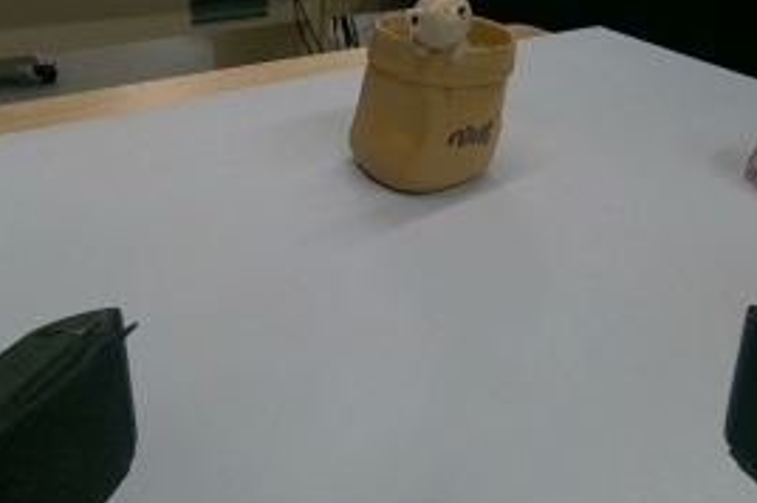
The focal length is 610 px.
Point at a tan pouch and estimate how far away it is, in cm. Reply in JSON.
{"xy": [425, 134], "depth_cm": 31.1}
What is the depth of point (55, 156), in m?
0.333
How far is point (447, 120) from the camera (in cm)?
31.0
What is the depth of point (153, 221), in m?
0.290
